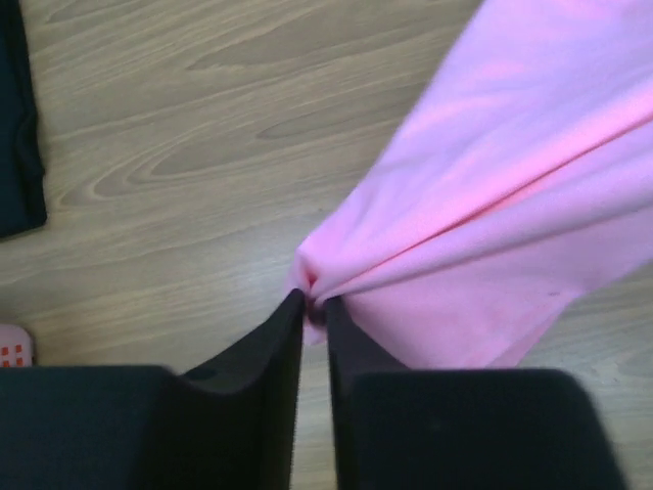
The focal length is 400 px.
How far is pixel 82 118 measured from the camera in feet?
1.136

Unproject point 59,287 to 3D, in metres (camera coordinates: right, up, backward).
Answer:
(-0.228, -0.037, -0.340)

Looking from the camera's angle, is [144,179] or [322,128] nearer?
[322,128]

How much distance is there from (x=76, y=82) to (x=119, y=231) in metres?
0.141

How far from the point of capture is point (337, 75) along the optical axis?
11.64 inches

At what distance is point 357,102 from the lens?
291mm

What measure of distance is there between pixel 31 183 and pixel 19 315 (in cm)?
11.5

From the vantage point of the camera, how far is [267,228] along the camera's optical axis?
11.82 inches

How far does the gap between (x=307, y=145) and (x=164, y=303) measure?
0.166 m

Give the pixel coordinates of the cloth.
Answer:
(491,204)

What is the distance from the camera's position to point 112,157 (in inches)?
13.23

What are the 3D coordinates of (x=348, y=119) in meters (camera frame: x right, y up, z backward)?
(0.016, 0.091, -0.291)

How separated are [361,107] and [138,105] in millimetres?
188

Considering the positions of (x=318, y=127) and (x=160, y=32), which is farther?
(x=160, y=32)

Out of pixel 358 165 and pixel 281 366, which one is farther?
pixel 358 165

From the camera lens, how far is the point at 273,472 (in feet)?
0.263

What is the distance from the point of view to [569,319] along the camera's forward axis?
24.9 cm

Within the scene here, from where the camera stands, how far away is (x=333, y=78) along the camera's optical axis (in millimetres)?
296
